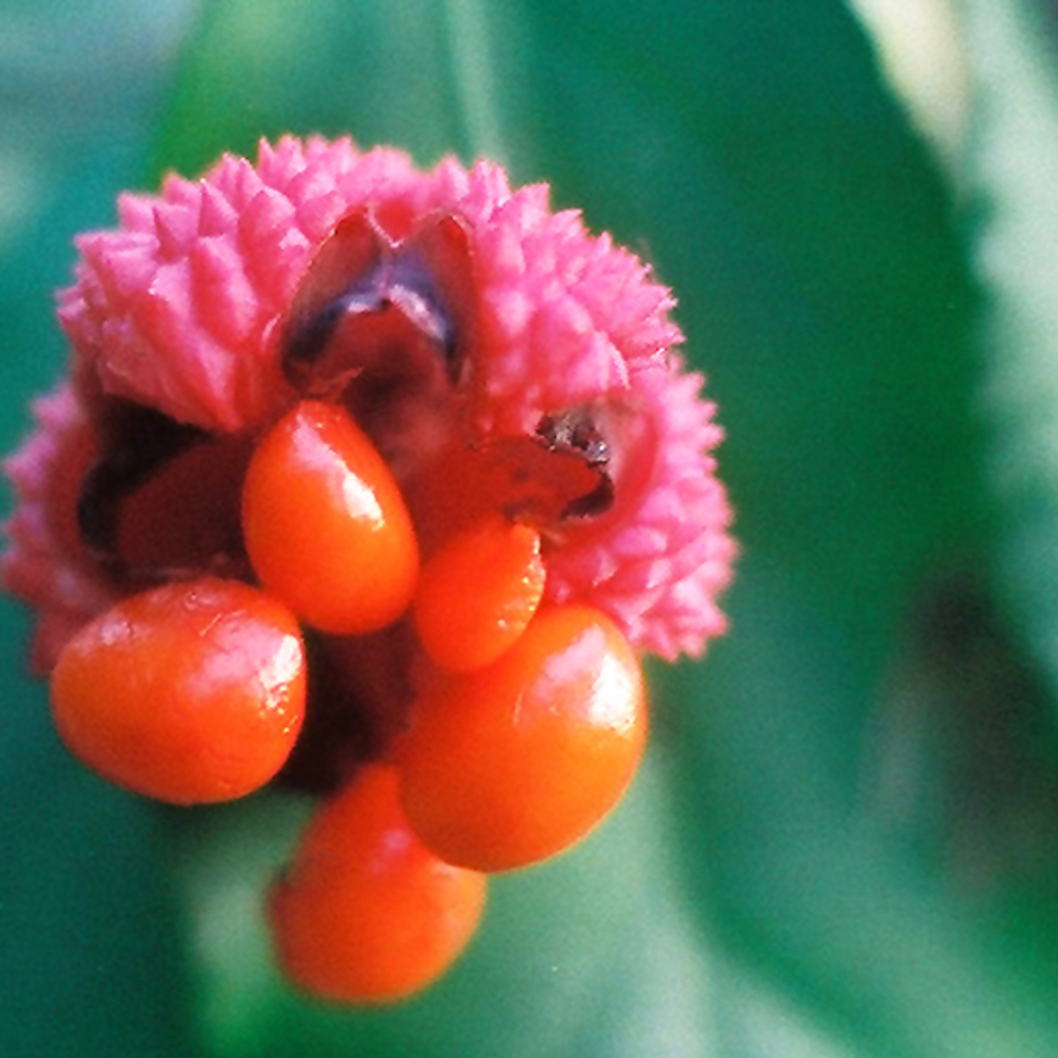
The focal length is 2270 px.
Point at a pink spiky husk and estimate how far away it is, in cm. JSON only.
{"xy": [528, 367], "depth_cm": 5.2}
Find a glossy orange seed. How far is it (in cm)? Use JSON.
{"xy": [528, 745], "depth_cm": 5.3}
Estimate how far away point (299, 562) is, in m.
0.052
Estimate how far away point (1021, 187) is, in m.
0.070
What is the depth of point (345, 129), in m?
0.069
